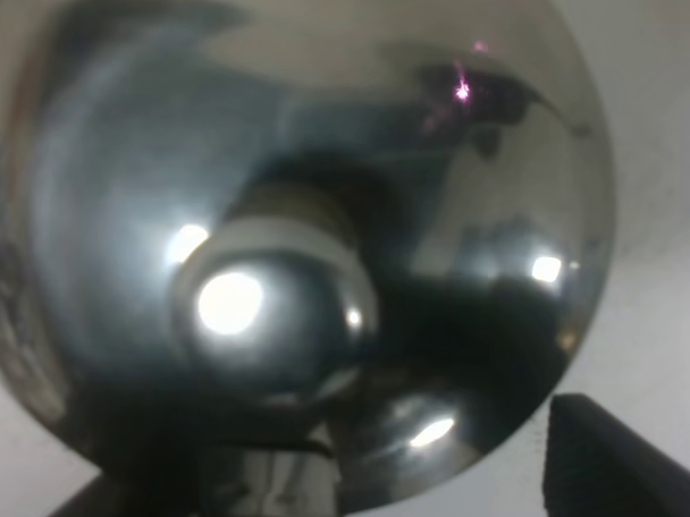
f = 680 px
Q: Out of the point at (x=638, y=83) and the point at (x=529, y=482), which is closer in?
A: The point at (x=638, y=83) is the nearer one.
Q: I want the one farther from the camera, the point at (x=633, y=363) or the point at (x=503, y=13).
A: The point at (x=633, y=363), by depth.
